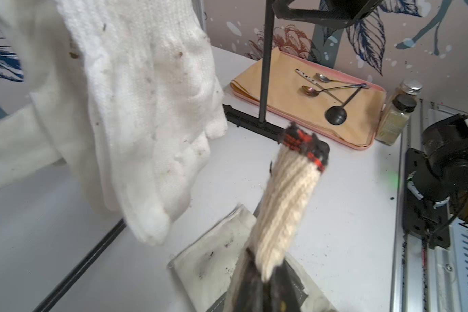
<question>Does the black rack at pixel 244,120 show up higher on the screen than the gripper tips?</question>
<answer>yes</answer>
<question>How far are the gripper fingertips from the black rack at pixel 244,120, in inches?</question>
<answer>17.5 inches</answer>
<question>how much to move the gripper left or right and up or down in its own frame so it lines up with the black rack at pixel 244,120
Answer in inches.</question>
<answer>left 1.6 inches; down 5.2 inches</answer>
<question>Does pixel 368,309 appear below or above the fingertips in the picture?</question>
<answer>below</answer>
